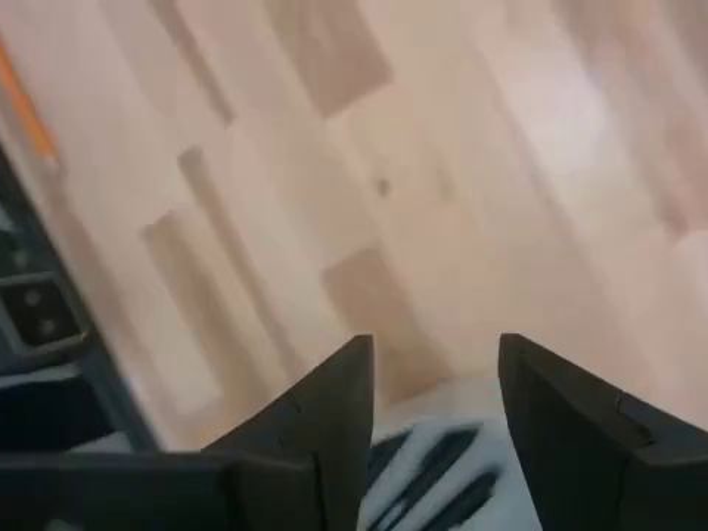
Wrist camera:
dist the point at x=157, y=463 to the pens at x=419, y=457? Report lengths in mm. Best guess: 256mm.
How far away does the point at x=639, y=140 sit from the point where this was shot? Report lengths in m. 0.233m from the camera.
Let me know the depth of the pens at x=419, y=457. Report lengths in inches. 10.6in from the camera.
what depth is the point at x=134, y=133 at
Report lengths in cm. Roughly 29.3cm from the viewpoint.
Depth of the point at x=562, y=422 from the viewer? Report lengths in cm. It's 7.2cm away.
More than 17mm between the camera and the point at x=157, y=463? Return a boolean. True
